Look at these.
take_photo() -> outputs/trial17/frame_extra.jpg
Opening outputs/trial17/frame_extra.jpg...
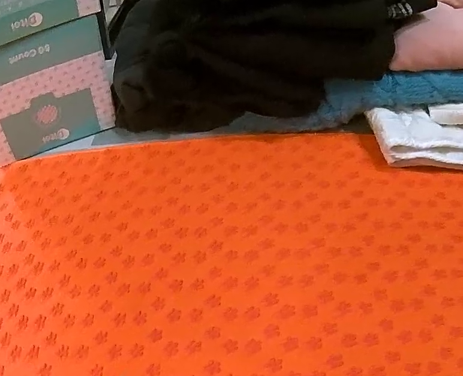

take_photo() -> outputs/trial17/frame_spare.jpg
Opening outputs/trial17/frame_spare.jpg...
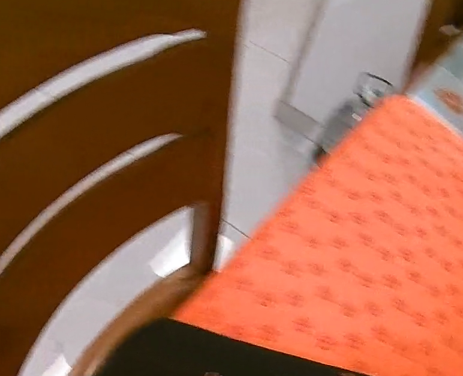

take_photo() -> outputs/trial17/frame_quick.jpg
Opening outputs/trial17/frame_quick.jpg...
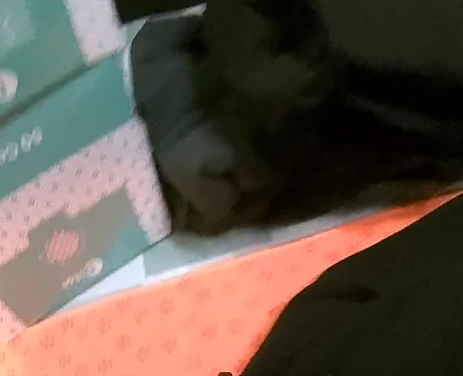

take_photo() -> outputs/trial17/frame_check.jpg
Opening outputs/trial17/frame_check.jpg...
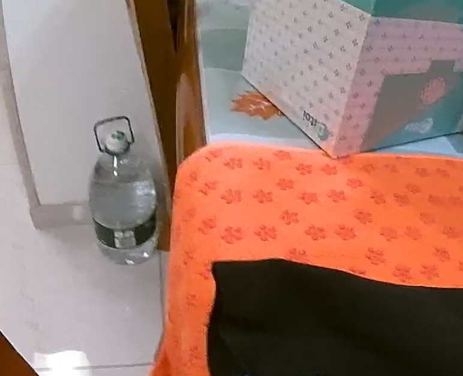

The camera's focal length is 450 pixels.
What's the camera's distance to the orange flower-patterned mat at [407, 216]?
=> 10.3 inches
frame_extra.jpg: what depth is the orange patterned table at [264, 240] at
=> 15.3 inches
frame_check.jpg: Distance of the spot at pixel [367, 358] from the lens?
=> 6.8 inches
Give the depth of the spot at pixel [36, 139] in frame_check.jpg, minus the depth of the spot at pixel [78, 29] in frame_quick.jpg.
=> 34.5 inches
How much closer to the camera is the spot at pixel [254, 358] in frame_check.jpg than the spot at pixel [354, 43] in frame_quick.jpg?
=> 1.7 inches
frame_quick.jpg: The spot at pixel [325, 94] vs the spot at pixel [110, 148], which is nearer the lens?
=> the spot at pixel [325, 94]
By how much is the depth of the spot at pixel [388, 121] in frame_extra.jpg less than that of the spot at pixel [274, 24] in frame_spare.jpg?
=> 61.2 inches
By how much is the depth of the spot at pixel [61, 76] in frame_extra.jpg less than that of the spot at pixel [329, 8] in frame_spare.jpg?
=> 29.8 inches
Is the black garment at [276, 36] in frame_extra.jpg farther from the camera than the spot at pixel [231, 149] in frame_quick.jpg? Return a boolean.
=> true
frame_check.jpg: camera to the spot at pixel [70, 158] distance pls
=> 44.6 inches
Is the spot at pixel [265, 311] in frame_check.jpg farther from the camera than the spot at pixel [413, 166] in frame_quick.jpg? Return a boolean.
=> false
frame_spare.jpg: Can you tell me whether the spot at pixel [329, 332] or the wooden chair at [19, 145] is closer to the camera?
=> the spot at pixel [329, 332]
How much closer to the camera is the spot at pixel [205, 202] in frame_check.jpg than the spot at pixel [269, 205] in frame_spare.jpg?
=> 40.8 inches
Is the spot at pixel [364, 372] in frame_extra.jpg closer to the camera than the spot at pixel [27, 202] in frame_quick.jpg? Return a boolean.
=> false
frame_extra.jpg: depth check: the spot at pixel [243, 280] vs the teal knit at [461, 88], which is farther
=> the teal knit at [461, 88]
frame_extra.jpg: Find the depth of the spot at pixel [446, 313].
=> 12.7 inches
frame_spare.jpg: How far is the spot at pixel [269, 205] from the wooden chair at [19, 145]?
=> 38.6 inches
